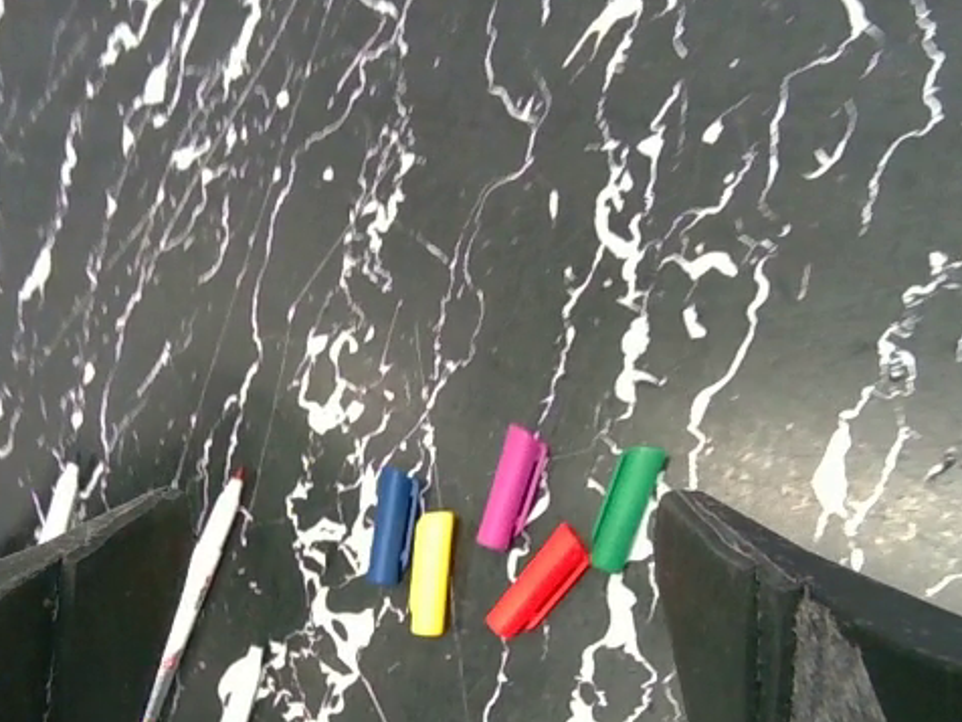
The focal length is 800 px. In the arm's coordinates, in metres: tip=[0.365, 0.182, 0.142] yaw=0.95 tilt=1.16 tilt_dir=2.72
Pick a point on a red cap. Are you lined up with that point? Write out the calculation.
Red cap: at (554, 569)
Spot straight below the gripper: (582, 543)
Offset right in the picture ≈ -0.010 m
Offset up in the picture ≈ -0.008 m
Picture right, in the arm's axes = (cos(yaw), sin(yaw)) = (cos(0.95), sin(0.95)) = (0.582, 0.813)
Picture up, in the arm's axes = (-sin(yaw), cos(yaw)) = (-0.813, 0.582)
Move = offset right × picture right + offset up × picture up = -0.010 × (0.582, 0.813) + (-0.008) × (-0.813, 0.582) = (0.001, -0.013) m
New position = tip + move = (0.365, 0.182) + (0.001, -0.013) = (0.366, 0.169) m
Length of the move = √(0.001² + (-0.013)²) = 0.013 m
Lined up (within 0.02 m)? 0.013 < 0.02, so yes
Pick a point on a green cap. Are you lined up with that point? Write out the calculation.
Green cap: at (639, 466)
Spot straight below the gripper: (582, 543)
Offset right in the picture ≈ 0.020 m
Offset up in the picture ≈ 0.023 m
Picture right, in the arm's axes = (cos(yaw), sin(yaw)) = (cos(0.95), sin(0.95)) = (0.582, 0.813)
Picture up, in the arm's axes = (-sin(yaw), cos(yaw)) = (-0.813, 0.582)
Move = offset right × picture right + offset up × picture up = 0.020 × (0.582, 0.813) + 0.023 × (-0.813, 0.582) = (-0.007, 0.030) m
New position = tip + move = (0.365, 0.182) + (-0.007, 0.030) = (0.358, 0.212) m
Length of the move = √((-0.007)² + 0.030²) = 0.031 m
Lined up (within 0.02 m)? 0.031 ≥ 0.02, so no
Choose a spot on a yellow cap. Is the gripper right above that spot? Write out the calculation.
Yellow cap: at (433, 536)
Spot straight below the gripper: (582, 543)
Offset right in the picture ≈ -0.053 m
Offset up in the picture ≈ 0.004 m
Picture right, in the arm's axes = (cos(yaw), sin(yaw)) = (cos(0.95), sin(0.95)) = (0.582, 0.813)
Picture up, in the arm's axes = (-sin(yaw), cos(yaw)) = (-0.813, 0.582)
Move = offset right × picture right + offset up × picture up = -0.053 × (0.582, 0.813) + 0.004 × (-0.813, 0.582) = (-0.034, -0.041) m
New position = tip + move = (0.365, 0.182) + (-0.034, -0.041) = (0.331, 0.141) m
Length of the move = √((-0.034)² + (-0.041)²) = 0.053 m
Lined up (within 0.02 m)? 0.053 ≥ 0.02, so no
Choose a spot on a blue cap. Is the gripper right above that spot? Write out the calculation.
Blue cap: at (397, 488)
Spot straight below the gripper: (582, 543)
Offset right in the picture ≈ -0.067 m
Offset up in the picture ≈ 0.021 m
Picture right, in the arm's axes = (cos(yaw), sin(yaw)) = (cos(0.95), sin(0.95)) = (0.582, 0.813)
Picture up, in the arm's axes = (-sin(yaw), cos(yaw)) = (-0.813, 0.582)
Move = offset right × picture right + offset up × picture up = -0.067 × (0.582, 0.813) + 0.021 × (-0.813, 0.582) = (-0.056, -0.042) m
New position = tip + move = (0.365, 0.182) + (-0.056, -0.042) = (0.309, 0.140) m
Length of the move = √((-0.056)² + (-0.042)²) = 0.070 m
Lined up (within 0.02 m)? 0.070 ≥ 0.02, so no
